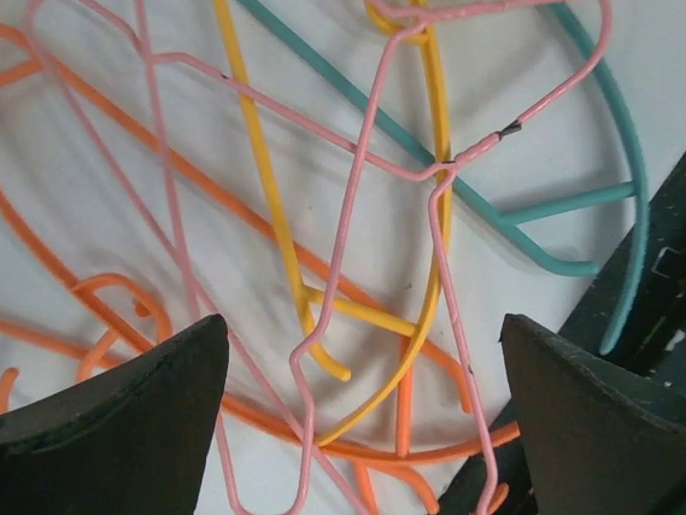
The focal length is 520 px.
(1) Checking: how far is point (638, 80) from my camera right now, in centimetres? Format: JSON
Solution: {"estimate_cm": 22}
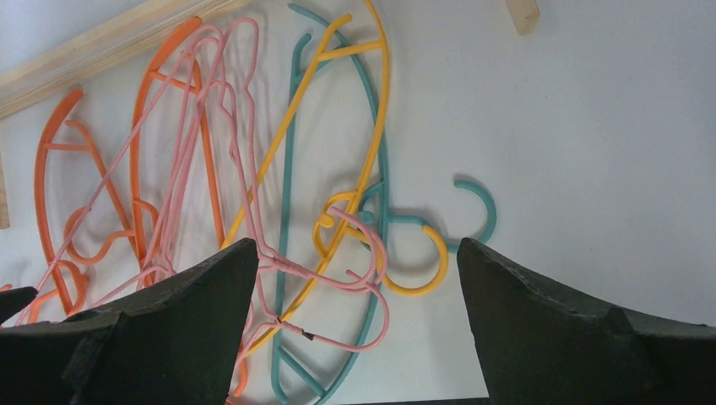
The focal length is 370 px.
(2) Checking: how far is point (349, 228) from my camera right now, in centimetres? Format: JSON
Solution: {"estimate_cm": 31}
